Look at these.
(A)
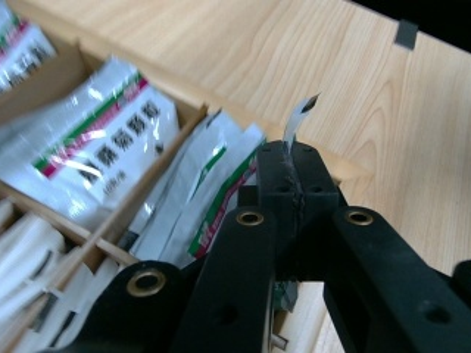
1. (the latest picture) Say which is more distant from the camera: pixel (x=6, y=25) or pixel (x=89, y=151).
pixel (x=6, y=25)
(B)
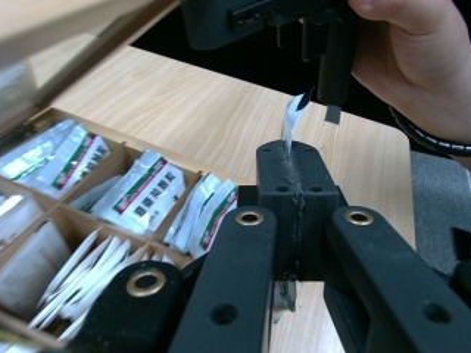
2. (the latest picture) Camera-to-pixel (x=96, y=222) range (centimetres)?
roughly 22.0 centimetres
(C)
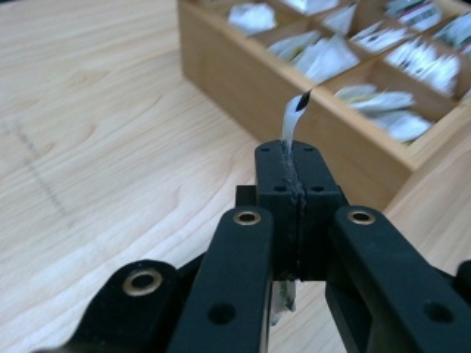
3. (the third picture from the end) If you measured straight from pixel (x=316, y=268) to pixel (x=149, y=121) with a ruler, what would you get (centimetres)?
roughly 9.5 centimetres
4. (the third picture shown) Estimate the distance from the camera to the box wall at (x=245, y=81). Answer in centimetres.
roughly 24.7 centimetres
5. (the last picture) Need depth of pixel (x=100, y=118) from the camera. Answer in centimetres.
roughly 27.8 centimetres
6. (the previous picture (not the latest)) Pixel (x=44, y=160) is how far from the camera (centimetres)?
roughly 25.0 centimetres
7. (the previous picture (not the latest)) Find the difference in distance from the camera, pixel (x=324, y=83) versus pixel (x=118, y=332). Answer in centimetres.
roughly 18.7 centimetres
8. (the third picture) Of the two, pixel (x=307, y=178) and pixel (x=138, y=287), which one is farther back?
pixel (x=307, y=178)
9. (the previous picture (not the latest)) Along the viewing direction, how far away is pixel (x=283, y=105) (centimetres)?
roughly 47.0 centimetres
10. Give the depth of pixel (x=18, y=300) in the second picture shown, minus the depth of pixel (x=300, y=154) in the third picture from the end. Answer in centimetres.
9.3 centimetres
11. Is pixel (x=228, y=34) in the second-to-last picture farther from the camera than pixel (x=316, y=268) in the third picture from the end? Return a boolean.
true
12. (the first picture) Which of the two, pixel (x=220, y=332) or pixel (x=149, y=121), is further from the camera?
pixel (x=149, y=121)
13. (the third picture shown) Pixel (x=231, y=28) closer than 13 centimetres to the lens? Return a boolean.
false
